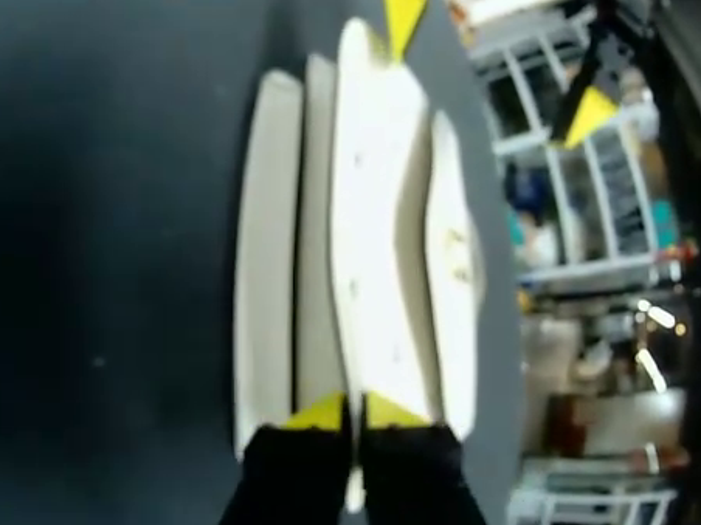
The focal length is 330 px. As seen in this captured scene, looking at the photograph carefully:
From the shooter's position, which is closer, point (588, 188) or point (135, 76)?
point (135, 76)

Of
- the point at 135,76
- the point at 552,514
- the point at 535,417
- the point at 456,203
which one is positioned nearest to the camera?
the point at 135,76

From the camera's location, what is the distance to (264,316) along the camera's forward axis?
0.426 ft

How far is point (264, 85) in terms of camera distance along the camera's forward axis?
0.148 metres

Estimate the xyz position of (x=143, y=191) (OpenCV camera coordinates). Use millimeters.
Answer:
(-78, -27, 105)

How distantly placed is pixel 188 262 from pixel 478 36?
3.593 metres

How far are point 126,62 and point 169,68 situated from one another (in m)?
0.022

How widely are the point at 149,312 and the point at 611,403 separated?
430.1cm

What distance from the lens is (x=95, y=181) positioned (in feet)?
0.297

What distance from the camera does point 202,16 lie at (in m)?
0.128

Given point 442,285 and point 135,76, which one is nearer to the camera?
point 135,76

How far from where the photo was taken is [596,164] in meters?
1.984

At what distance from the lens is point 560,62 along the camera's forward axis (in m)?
2.492

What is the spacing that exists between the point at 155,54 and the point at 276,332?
13.8cm

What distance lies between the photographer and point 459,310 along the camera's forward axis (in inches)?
6.61

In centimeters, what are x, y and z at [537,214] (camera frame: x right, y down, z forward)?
(158.3, -41.3, 246.4)

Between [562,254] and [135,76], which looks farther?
[562,254]

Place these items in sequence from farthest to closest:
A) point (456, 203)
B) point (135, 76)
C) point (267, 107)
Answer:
point (456, 203) → point (267, 107) → point (135, 76)

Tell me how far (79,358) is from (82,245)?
0.038 meters

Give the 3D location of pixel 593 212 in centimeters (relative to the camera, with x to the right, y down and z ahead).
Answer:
(209.2, -43.7, 226.8)

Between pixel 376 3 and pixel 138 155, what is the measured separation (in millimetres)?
319

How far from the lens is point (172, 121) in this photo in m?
0.116

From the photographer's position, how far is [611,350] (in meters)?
2.767
